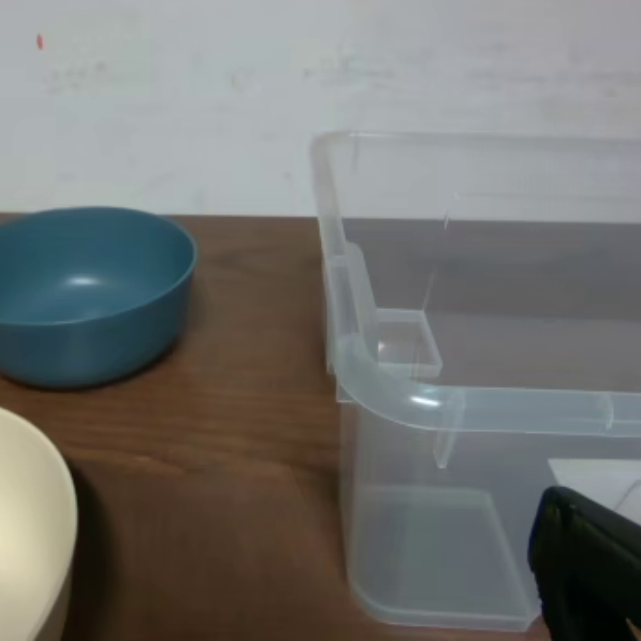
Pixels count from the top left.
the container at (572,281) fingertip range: 408 millimetres
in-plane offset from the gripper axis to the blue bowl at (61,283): left 137 millimetres, down 114 millimetres
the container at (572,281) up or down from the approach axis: down
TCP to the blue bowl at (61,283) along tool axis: 359 millimetres
